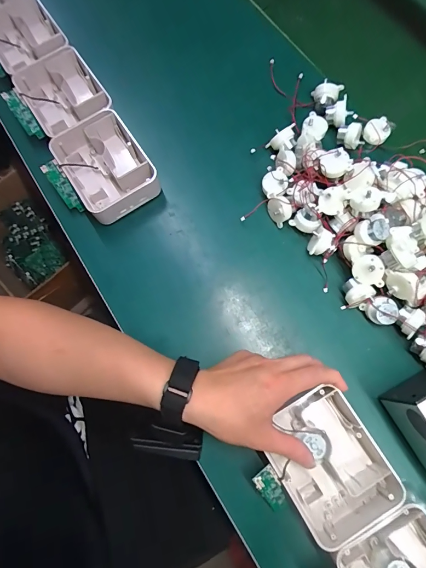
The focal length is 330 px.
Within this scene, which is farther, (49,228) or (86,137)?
(49,228)

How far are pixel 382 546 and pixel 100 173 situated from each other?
532mm

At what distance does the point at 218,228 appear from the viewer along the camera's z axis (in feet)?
1.43

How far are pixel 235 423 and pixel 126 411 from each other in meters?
0.22

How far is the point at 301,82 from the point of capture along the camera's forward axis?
1.602 feet

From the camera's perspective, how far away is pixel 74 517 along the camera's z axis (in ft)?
1.40

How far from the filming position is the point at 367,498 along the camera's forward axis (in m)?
0.34

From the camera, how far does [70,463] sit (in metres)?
0.45

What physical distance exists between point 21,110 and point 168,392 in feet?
1.41

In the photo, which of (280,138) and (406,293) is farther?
(280,138)

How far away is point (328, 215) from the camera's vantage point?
0.41 meters

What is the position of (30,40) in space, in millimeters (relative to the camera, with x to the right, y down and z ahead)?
(-270, -361, 495)

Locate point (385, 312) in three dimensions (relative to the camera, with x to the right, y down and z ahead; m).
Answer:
(0.193, 0.032, 0.373)

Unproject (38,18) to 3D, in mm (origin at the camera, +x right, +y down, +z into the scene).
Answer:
(-267, -406, 511)

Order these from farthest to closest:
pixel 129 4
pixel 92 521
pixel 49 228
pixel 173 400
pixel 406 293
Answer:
pixel 49 228 > pixel 129 4 > pixel 92 521 > pixel 406 293 > pixel 173 400

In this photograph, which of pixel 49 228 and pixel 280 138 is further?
pixel 49 228

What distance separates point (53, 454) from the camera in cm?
44.3

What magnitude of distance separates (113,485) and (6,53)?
0.66m

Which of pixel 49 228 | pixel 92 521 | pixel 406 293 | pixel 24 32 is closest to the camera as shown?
pixel 406 293

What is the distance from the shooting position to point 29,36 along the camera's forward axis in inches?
19.57

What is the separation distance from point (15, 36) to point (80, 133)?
23.6 centimetres

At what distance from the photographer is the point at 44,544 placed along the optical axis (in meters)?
0.41

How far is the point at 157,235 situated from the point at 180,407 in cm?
23.0
